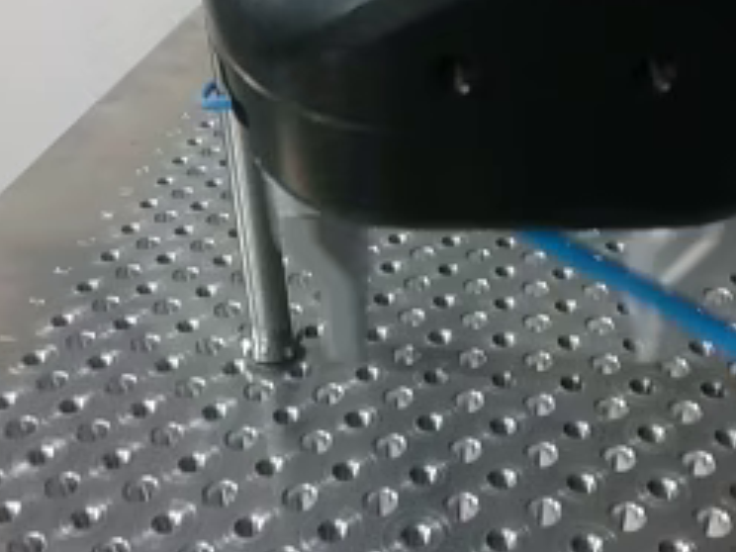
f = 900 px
**how much further back is the spot at (188, 295) compared to the spot at (34, 411)
Give it in cm. Tell me briefly.**
About 4.8 centimeters.

**depth from camera for the spot at (271, 333)
Give it in cm. Tell me briefly.**
Looks like 26.8 centimeters.

**Give me the depth of the spot at (455, 511). Give it in cm. Tell me briefly.**
Maybe 22.0 centimeters.

**Estimate the camera's range to the spot at (289, 455). Give it in cm. Tell me briefly.**
23.8 centimeters, roughly.

